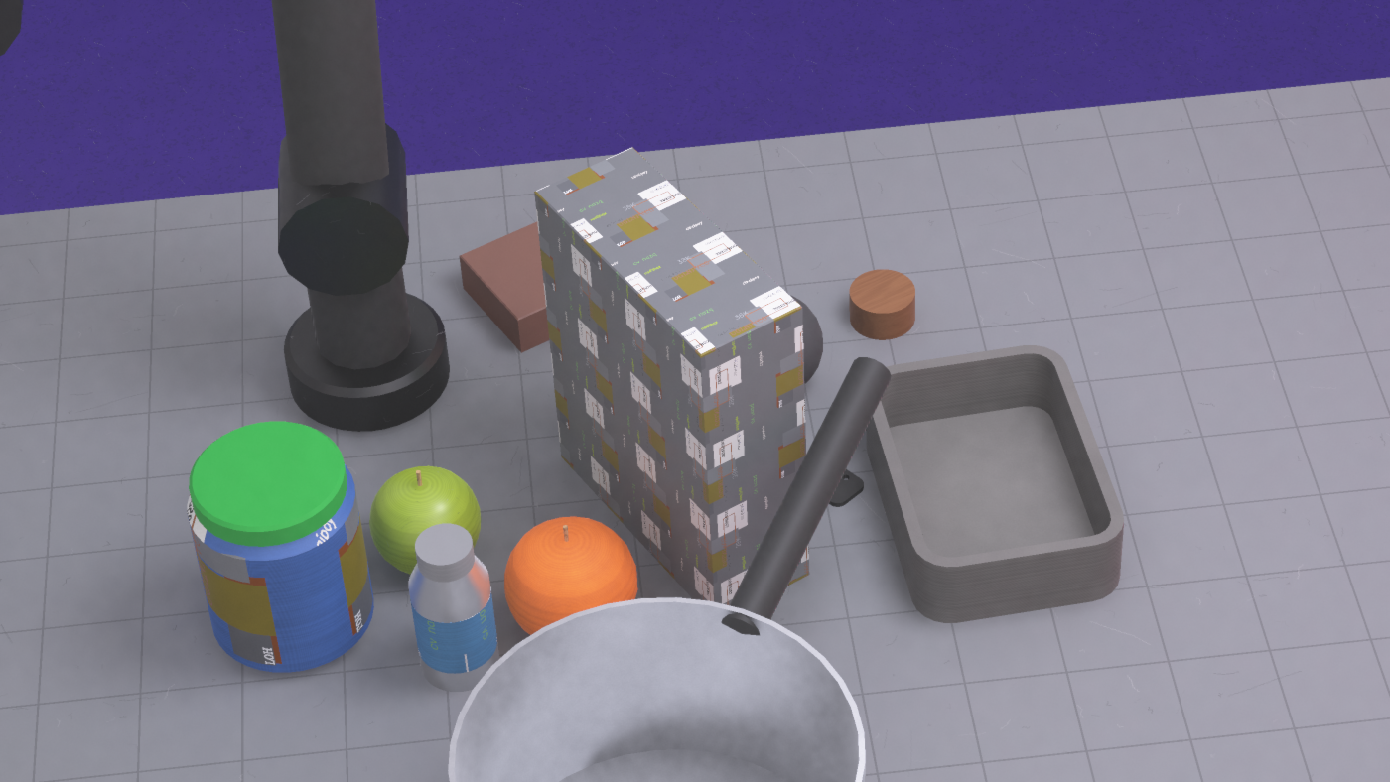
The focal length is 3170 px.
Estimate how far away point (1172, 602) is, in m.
1.725
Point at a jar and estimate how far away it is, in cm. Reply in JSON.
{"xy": [280, 547], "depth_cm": 164.7}
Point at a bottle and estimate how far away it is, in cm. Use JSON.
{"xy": [452, 609], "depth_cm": 165.6}
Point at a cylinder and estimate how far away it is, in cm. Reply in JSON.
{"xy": [882, 305], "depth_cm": 187.6}
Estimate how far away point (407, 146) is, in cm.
353.9
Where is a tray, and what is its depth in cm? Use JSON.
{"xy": [994, 485], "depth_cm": 179.0}
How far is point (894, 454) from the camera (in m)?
1.753
